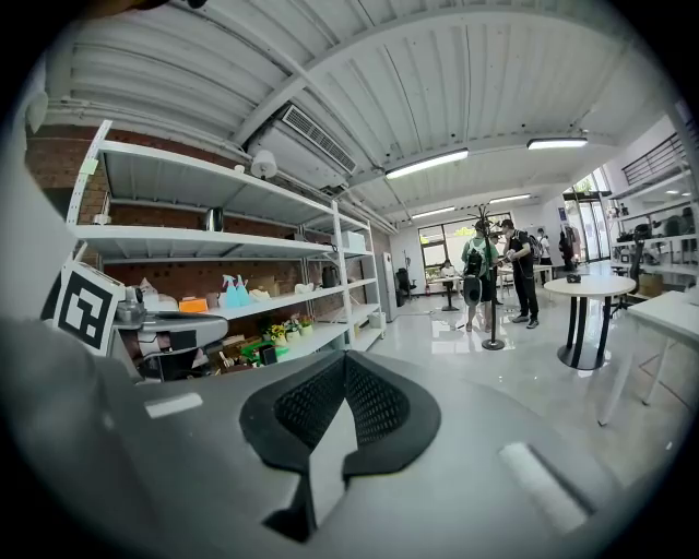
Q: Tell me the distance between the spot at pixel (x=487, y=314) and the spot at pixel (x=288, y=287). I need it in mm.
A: 2845 millimetres
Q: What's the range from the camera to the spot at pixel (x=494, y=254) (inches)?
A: 72.0 inches
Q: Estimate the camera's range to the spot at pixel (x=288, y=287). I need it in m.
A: 1.868 metres
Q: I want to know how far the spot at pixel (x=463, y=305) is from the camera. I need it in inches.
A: 138.5 inches
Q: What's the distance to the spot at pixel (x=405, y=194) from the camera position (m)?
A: 3.640 metres
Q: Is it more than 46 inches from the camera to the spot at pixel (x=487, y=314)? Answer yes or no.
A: yes
